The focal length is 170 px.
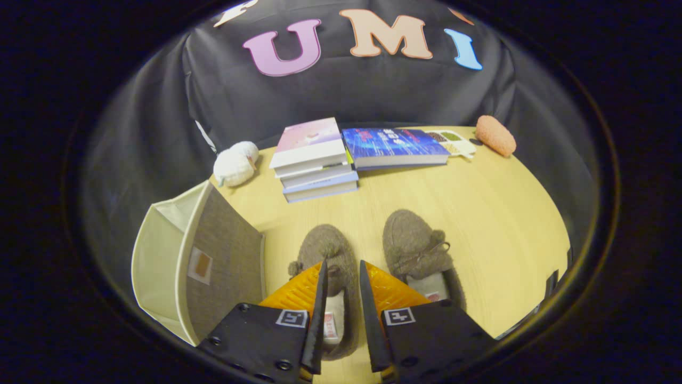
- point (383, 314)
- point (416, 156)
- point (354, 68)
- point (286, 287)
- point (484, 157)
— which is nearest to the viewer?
point (383, 314)

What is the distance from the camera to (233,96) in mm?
515

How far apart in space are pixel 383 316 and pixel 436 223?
0.969 feet

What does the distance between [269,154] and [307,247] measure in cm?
48.6

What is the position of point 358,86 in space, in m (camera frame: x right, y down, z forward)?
(0.052, -0.532, 0.580)

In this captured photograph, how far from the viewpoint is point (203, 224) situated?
15.8cm

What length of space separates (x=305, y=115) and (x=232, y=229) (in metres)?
0.65

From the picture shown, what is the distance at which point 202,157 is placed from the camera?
0.60m

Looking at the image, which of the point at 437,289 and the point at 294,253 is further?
the point at 294,253

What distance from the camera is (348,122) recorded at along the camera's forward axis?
72.4 cm

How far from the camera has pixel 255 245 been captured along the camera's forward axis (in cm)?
28.9

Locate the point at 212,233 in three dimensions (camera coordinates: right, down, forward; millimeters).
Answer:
(-170, 51, 171)

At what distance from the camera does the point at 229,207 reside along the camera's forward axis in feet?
0.76

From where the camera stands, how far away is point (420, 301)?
7.5cm

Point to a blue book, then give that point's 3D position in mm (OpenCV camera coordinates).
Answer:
[394,145], at (126, -159, 419)

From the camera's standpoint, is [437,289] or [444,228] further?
[444,228]

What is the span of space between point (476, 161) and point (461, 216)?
0.28 metres

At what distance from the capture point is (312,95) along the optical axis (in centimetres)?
60.1
